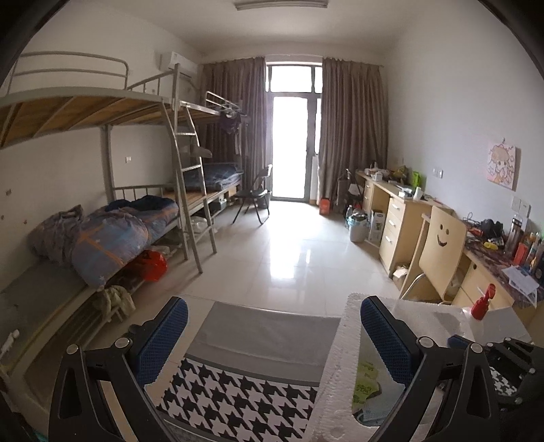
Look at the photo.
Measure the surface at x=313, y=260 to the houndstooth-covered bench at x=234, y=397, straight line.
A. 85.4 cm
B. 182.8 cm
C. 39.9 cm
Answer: B.
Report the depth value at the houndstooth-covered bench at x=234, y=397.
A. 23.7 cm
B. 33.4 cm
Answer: A.
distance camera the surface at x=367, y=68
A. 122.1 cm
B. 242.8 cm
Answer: B.
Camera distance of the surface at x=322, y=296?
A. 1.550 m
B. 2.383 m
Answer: A.
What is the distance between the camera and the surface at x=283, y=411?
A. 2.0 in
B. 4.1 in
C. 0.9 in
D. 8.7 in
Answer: D.
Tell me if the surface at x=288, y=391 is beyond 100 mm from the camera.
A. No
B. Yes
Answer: B.
